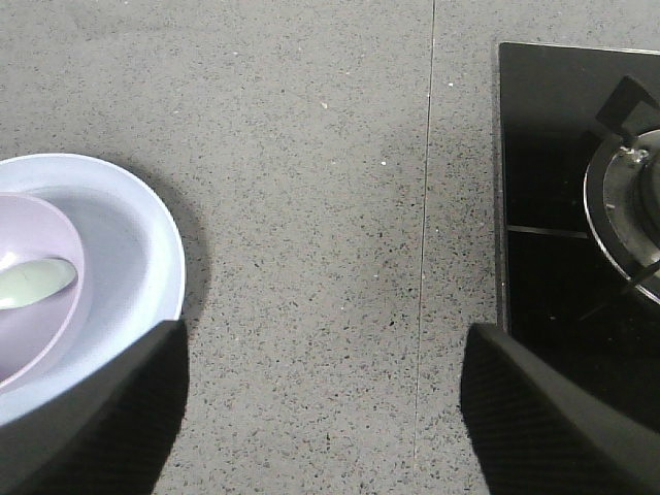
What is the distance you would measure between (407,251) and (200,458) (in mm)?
199

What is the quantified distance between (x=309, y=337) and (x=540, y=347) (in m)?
0.157

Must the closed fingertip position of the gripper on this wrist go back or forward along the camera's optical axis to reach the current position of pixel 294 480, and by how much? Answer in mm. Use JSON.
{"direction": "forward", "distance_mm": 193}

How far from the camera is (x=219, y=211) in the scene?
0.402m

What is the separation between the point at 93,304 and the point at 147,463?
29.6cm

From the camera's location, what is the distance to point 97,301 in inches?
14.22

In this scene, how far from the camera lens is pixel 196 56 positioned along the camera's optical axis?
481 mm

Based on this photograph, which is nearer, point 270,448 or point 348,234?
point 270,448

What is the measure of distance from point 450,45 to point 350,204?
0.653ft

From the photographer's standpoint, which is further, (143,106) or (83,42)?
(83,42)

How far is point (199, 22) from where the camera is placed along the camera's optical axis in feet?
1.652

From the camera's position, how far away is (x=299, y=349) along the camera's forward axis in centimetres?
35.1

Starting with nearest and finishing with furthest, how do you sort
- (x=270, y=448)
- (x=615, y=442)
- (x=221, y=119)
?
(x=615, y=442), (x=270, y=448), (x=221, y=119)

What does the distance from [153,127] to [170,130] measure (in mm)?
16

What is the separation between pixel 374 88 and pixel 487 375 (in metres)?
0.388

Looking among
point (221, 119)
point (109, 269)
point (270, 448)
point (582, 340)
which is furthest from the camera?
point (221, 119)

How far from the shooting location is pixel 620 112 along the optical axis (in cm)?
40.1

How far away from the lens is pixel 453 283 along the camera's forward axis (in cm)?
37.3

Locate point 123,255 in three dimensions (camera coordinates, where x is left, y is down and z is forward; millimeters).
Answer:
(153, 17, 376)

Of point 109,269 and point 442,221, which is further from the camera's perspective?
point 442,221

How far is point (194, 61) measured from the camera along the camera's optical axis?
1.570ft

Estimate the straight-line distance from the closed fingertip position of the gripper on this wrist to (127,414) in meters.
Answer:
0.049

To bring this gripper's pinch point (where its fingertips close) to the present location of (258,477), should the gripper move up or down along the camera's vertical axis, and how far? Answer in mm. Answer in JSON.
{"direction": "down", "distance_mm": 120}

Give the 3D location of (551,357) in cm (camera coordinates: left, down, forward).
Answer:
(-14.8, 8.4, 34.4)

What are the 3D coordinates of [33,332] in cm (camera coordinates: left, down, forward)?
(20.2, 6.8, 34.8)

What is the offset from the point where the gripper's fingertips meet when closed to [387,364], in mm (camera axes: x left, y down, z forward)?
(-38, 59, 225)

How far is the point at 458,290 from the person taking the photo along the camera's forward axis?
370 mm
